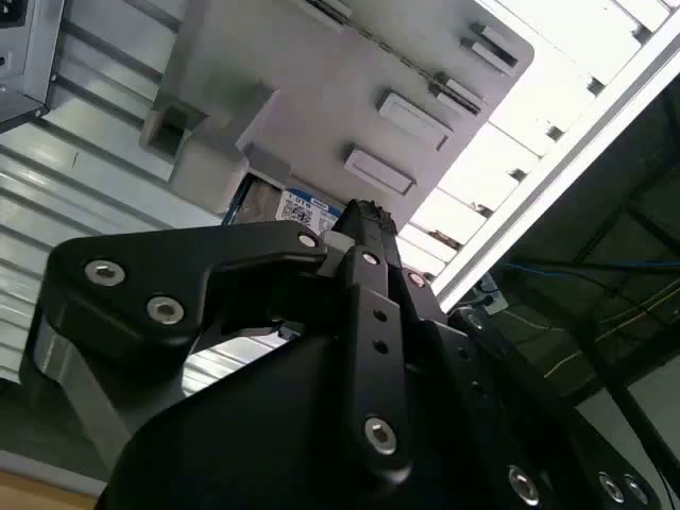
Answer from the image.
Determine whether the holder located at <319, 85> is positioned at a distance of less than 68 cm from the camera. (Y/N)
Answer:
Y
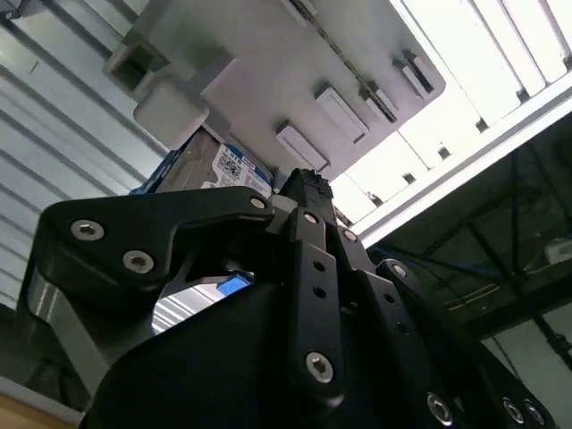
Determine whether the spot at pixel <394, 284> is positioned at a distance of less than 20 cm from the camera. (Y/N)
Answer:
Y
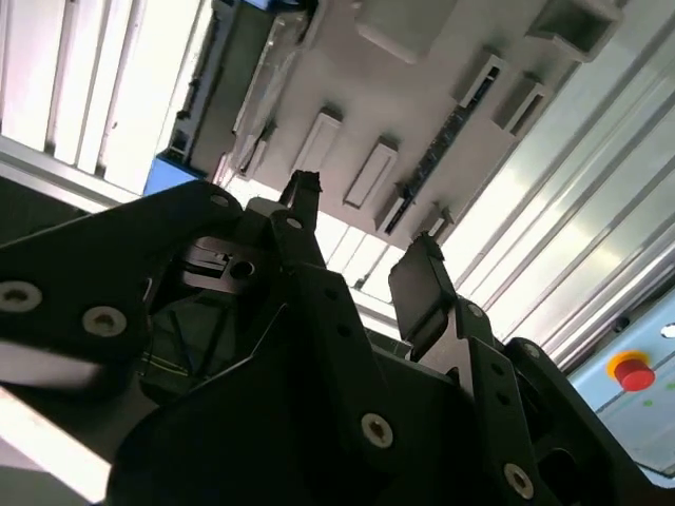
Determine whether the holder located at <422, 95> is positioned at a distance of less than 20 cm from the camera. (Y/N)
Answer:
N
